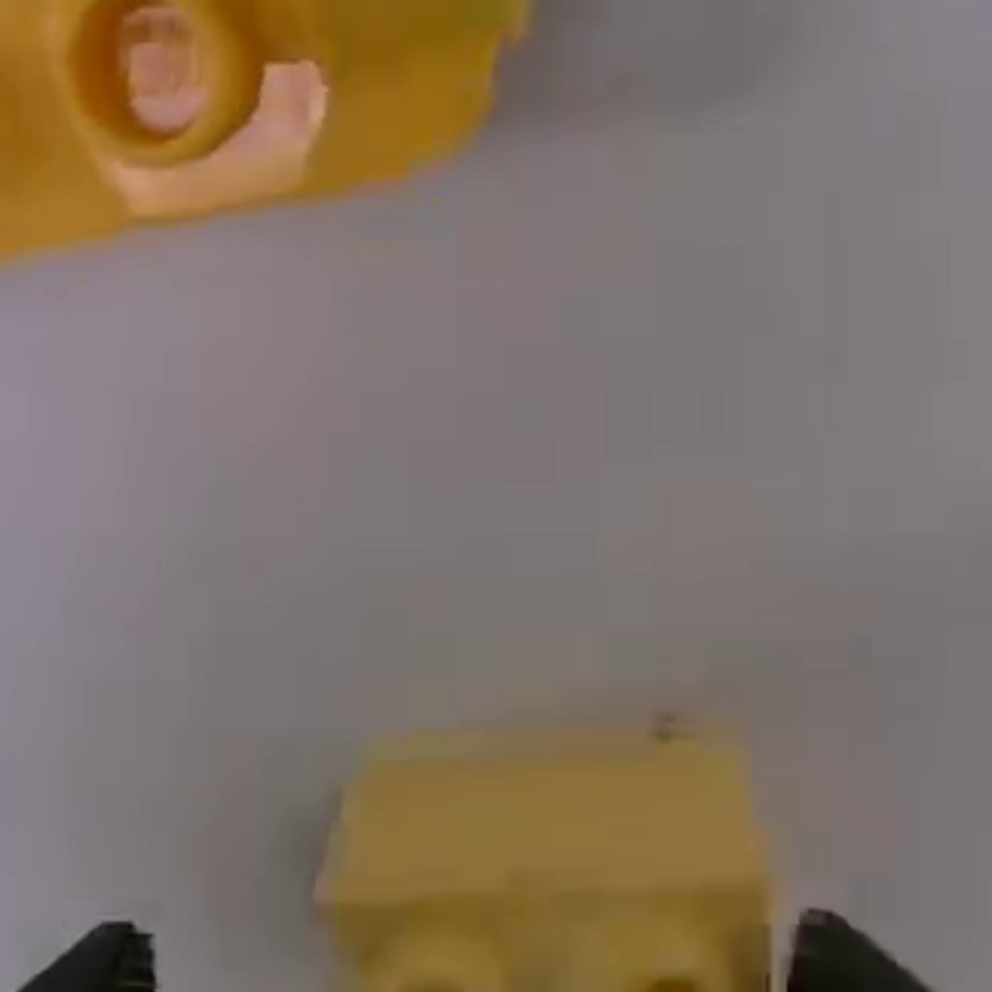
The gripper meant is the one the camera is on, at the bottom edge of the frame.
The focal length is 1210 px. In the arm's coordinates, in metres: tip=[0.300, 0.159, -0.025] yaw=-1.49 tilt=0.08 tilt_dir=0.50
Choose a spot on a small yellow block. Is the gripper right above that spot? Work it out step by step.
Small yellow block: at (552, 858)
Spot straight below the gripper: (468, 986)
Gap right in the image ≈ 0.006 m
Gap up in the image ≈ 0.016 m
Image right, in the arm's axes = (cos(yaw), sin(yaw)) = (cos(-1.49), sin(-1.49)) = (0.081, -0.997)
Image up, in the arm's axes = (-sin(yaw), cos(yaw)) = (0.997, 0.081)
Move = gap right × image right + gap up × image up = 0.006 × (0.081, -0.997) + 0.016 × (0.997, 0.081) = (0.016, -0.005) m
Target = tip + move = (0.300, 0.159) + (0.016, -0.005) = (0.316, 0.154) m
Distance to move = √(0.016² + (-0.005)²) = 0.017 m
Lined up (within 0.02 m)? 0.017 < 0.02, so yes
